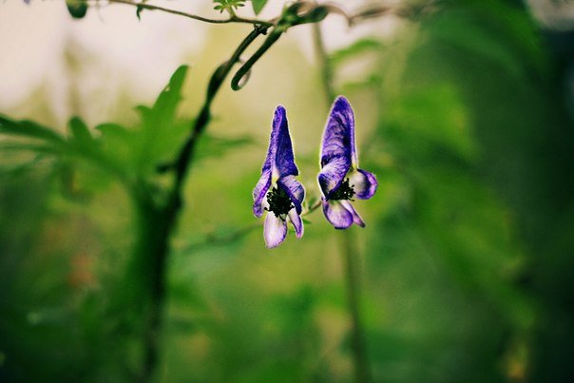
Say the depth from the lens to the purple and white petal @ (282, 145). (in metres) 0.185 m
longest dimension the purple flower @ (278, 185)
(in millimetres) 38 mm
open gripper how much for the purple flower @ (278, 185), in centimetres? 1.3 cm
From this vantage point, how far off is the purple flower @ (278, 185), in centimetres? 18.6 cm
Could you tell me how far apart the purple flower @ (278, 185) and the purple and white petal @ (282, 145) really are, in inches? 0.4 in
